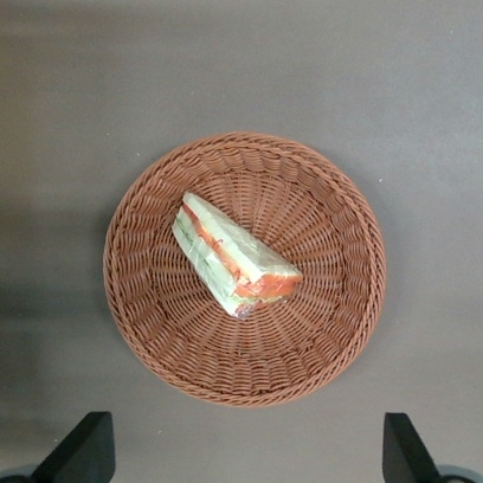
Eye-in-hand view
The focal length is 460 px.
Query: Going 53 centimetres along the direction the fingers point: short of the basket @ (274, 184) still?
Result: no
